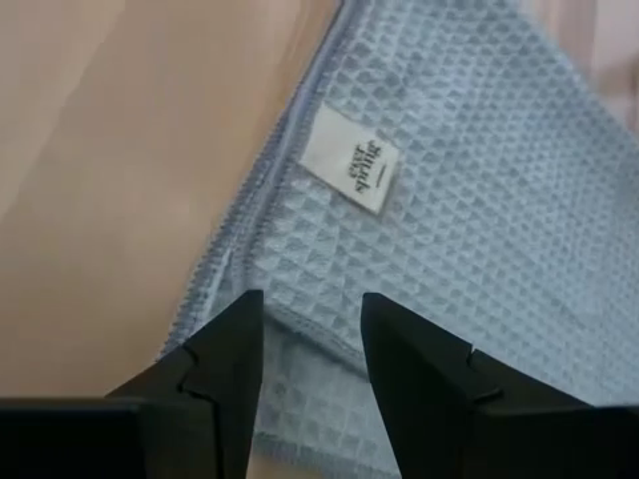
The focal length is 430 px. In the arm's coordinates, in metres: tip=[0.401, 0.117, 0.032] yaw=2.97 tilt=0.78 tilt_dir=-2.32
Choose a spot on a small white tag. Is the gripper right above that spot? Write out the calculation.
Small white tag: at (352, 160)
Spot straight below the gripper: (297, 322)
Offset right in the picture ~ 0.018 m
Offset up in the picture ~ 0.052 m
Picture right, in the arm's axes = (cos(yaw), sin(yaw)) = (cos(2.97), sin(2.97)) = (-0.985, 0.171)
Picture up, in the arm's axes = (-sin(yaw), cos(yaw)) = (-0.171, -0.985)
Move = offset right * picture right + offset up * picture up = 0.018 * (-0.985, 0.171) + 0.052 * (-0.171, -0.985) = (-0.027, -0.048) m
New position = tip + move = (0.401, 0.117) + (-0.027, -0.048) = (0.374, 0.069) m
Distance to move = sqrt((-0.027)**2 + (-0.048)**2) = 0.055 m
Lined up (within 0.02 m)? 0.055 >= 0.02, so no
